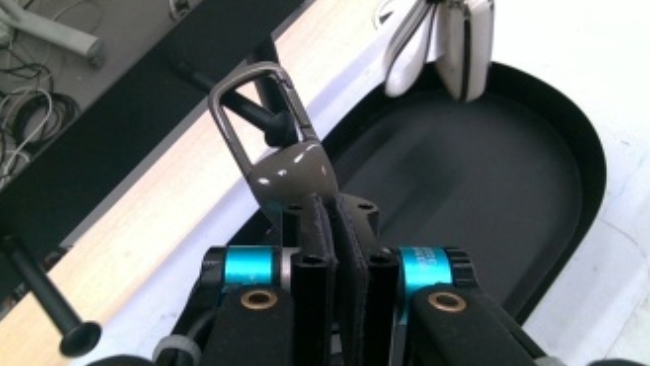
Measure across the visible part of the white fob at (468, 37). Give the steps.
True size ≈ 2.5 cm
Edges: (439, 37), (490, 37)
Size in pixels = 490 - 439 = 51 px
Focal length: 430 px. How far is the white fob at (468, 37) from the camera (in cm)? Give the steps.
Distance = focal length × true size / size in pixels = 430 × 2.5 / 51 = 21.1 cm
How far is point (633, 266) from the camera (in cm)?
24.0
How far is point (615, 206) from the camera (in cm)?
25.4
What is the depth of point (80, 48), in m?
1.271
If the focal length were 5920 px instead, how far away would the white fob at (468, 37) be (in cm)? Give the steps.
Distance = focal length × true size / size in pixels = 5920 × 2.5 / 51 = 290.2 cm
